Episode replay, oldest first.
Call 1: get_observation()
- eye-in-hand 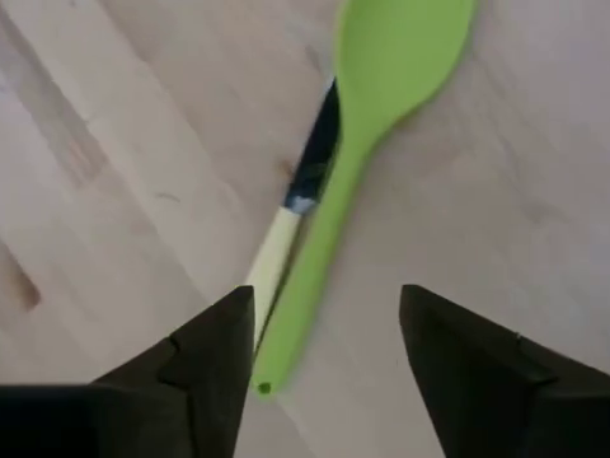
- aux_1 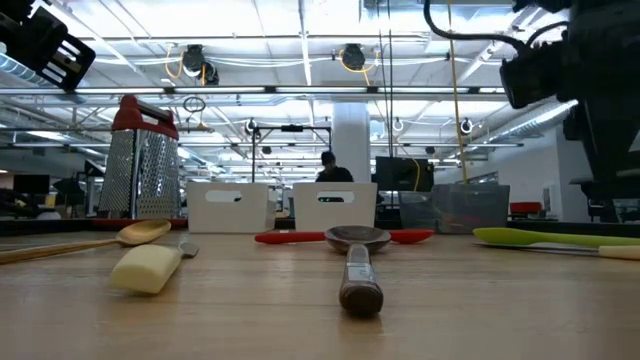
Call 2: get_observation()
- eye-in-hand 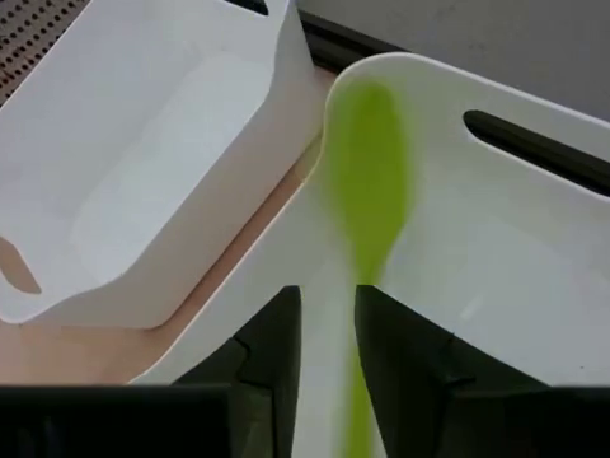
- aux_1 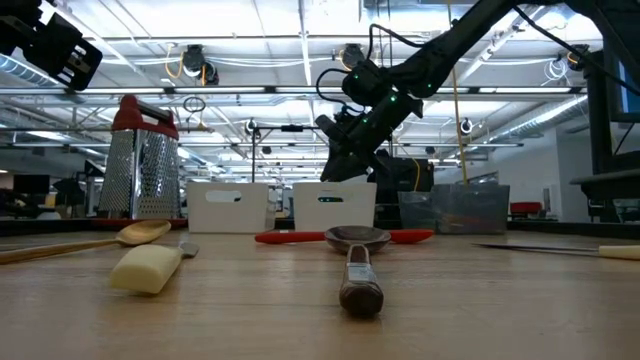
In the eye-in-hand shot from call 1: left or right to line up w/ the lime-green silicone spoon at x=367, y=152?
Right.
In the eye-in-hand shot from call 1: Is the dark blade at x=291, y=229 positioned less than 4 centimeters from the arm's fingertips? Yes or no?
No.
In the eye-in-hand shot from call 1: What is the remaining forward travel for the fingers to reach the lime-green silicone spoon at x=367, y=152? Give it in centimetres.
6.5 centimeters.
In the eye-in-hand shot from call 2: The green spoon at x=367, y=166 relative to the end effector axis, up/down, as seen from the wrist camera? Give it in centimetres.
2.1 centimeters up.
